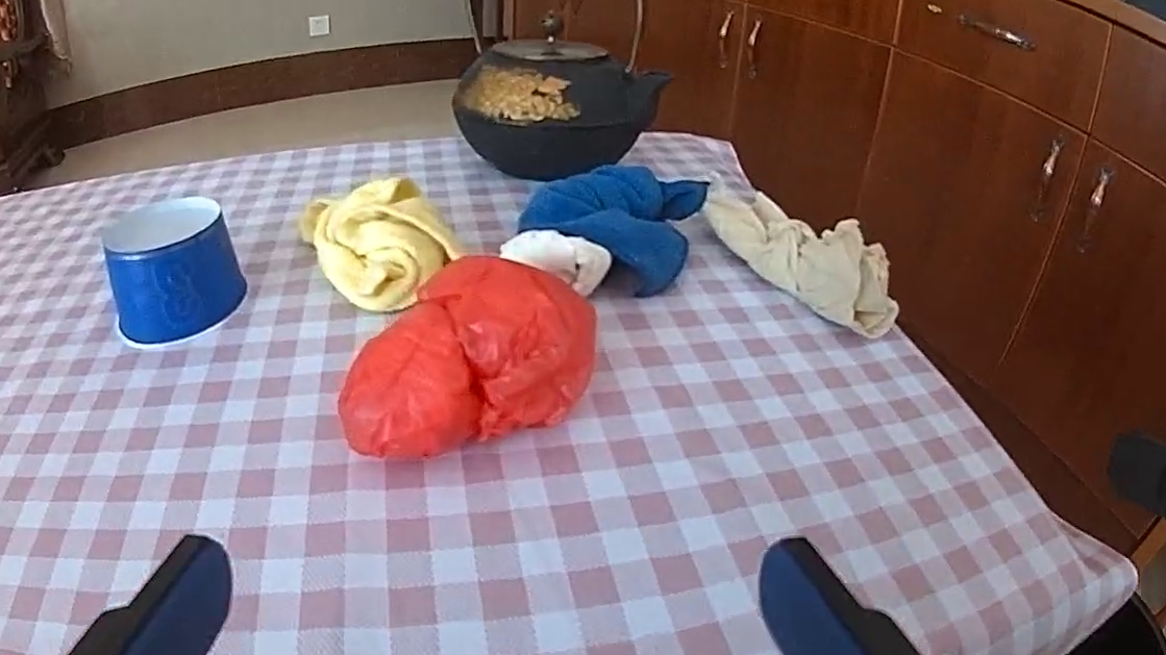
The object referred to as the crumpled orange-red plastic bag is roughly 10 centimetres long.
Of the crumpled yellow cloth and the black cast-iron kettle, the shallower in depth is the crumpled yellow cloth.
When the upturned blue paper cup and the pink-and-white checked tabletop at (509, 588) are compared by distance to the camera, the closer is the pink-and-white checked tabletop.
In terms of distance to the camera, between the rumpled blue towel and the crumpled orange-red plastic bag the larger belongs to the rumpled blue towel.
